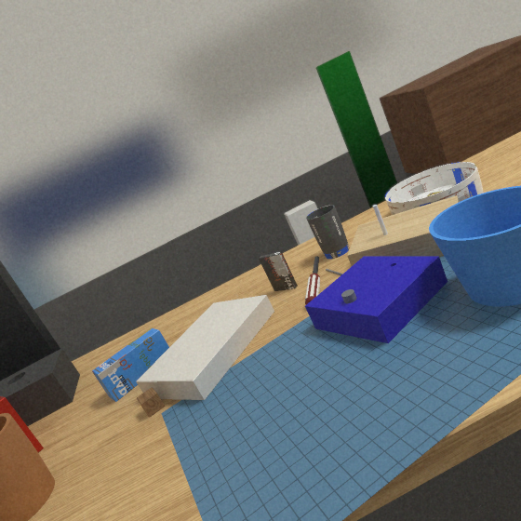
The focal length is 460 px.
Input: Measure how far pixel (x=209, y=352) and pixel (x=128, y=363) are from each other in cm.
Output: 13.3
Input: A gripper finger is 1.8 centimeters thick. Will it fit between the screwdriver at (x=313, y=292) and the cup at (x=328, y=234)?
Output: nope
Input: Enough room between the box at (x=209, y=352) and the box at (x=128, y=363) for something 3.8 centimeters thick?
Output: nope
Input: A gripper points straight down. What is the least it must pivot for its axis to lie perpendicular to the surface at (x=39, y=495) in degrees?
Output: 85
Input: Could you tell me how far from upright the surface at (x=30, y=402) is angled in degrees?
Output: 0
